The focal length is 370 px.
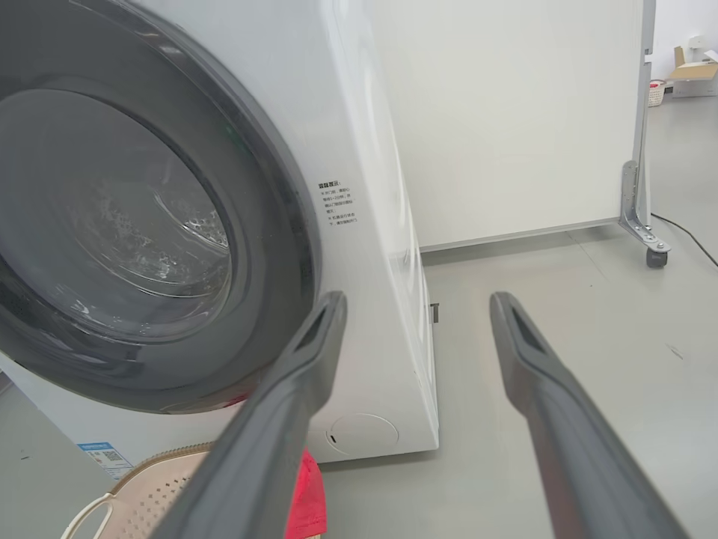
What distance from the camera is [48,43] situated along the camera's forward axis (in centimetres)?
29.4

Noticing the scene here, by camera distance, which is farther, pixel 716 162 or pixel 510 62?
pixel 716 162

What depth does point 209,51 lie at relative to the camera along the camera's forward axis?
310 millimetres

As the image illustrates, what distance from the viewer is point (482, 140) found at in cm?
82.3

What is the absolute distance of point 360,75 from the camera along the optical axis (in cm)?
37.7

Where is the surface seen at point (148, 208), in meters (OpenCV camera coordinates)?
(-0.221, -0.064, 0.421)

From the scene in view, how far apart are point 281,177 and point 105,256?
0.278 m

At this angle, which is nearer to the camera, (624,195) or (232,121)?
(232,121)

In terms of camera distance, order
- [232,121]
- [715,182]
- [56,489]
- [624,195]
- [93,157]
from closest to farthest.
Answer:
1. [232,121]
2. [93,157]
3. [56,489]
4. [624,195]
5. [715,182]

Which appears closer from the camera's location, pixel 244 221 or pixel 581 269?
pixel 244 221

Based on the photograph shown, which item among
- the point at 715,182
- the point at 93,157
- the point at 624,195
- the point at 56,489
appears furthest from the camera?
the point at 715,182

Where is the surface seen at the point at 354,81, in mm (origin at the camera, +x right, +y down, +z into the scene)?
(-3, -162, 332)

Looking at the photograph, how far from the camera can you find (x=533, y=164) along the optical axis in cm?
83.2

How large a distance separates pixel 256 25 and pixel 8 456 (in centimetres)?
101.9

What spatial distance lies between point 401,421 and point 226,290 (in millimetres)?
282

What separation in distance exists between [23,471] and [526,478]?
943 mm

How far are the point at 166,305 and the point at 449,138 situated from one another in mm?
657

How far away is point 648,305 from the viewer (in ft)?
2.240

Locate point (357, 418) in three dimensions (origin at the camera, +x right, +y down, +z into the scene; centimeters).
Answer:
(-0.3, 20.2, 49.3)

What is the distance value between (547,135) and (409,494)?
769mm

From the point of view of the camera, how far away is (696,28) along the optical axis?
1.837 m

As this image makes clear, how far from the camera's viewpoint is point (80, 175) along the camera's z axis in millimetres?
408

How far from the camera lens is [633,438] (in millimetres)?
467
